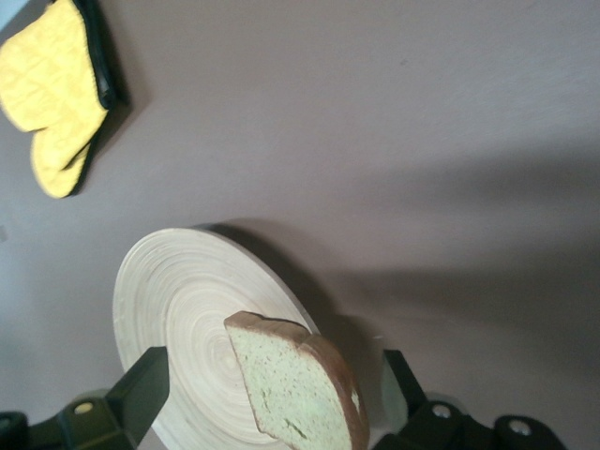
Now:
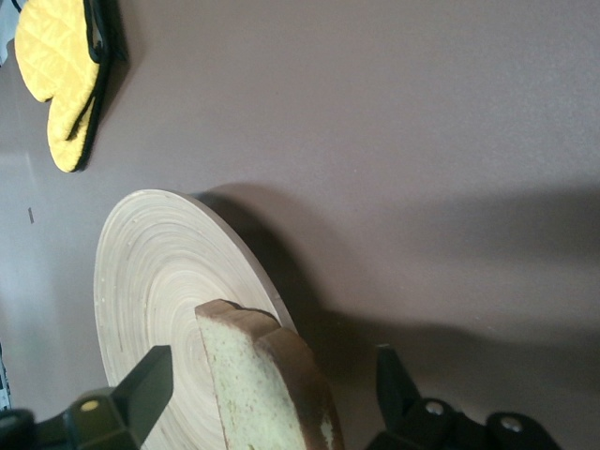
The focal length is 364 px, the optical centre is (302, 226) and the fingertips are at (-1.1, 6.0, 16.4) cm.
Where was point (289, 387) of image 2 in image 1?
[329, 375]
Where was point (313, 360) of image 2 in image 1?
[340, 354]
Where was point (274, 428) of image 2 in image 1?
[313, 403]
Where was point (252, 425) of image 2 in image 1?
[290, 404]
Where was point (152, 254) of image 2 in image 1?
[172, 277]
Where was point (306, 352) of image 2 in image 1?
[335, 350]
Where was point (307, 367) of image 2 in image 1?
[338, 360]
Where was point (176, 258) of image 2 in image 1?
[198, 279]
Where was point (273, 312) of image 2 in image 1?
[301, 322]
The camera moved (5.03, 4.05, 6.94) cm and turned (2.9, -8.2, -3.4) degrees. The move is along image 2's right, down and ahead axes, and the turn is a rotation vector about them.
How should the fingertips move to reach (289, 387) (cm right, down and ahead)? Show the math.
In image 1: (329, 375)
Lens distortion: small
Without the rotation = (329, 375) rotated by (-2.9, 8.2, 3.4) degrees = (374, 403)
Shift in x = 374 − 289 = 85 px
Pixels from centre = 374 − 302 = 72 px
Depth = (focal length × move right − pixels from centre × move ahead) / shift = (364 × 5.03 − 72 × 6.94) / 85 = (1830.92 − 499.68) / 85 = 1331.24 / 85 = 15.7 cm
Right of the camera = (x − centre x) × depth / focal length = (289 − 302) × 15.7 / 364 = -0.6 cm
Down from the camera = (y − centre y) × depth / focal length = (387 − 226) × 15.7 / 364 = 6.9 cm
Offset = (right, down, depth) − fingertips = (-0.6, 6.9, 15.7) − (-1.1, 6.0, 16.4) = (0.5, 0.9, -0.7) cm
Would the fingertips close on that exact spot? yes
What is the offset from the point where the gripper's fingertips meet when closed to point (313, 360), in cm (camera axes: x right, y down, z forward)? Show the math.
In image 1: (340, 354)
Lens distortion: small
Without the rotation = (340, 354) rotated by (-2.9, 8.2, 3.4) degrees = (386, 382)
Shift in x = 386 − 313 = 73 px
Pixels from centre = 386 − 302 = 84 px
Depth = (focal length × move right − pixels from centre × move ahead) / shift = (364 × 5.03 − 84 × 6.94) / 73 = (1830.92 − 582.96) / 73 = 1247.96 / 73 = 17.1 cm
Right of the camera = (x − centre x) × depth / focal length = (313 − 302) × 17.1 / 364 = 0.5 cm
Down from the camera = (y − centre y) × depth / focal length = (360 − 226) × 17.1 / 364 = 6.3 cm
Offset = (right, down, depth) − fingertips = (0.5, 6.3, 17.1) − (-1.1, 6.0, 16.4) = (1.6, 0.3, 0.7) cm
Would the fingertips close on that exact spot? maybe
